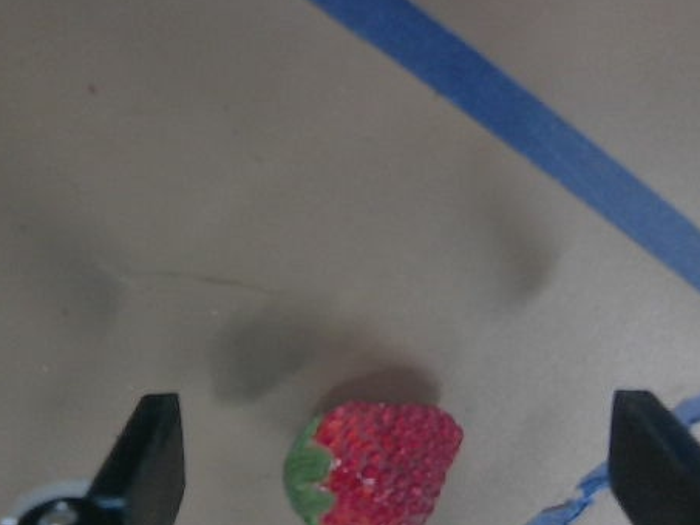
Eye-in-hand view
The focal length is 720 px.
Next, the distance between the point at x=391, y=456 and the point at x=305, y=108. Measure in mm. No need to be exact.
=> around 71 mm
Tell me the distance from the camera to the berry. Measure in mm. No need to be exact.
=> around 144 mm
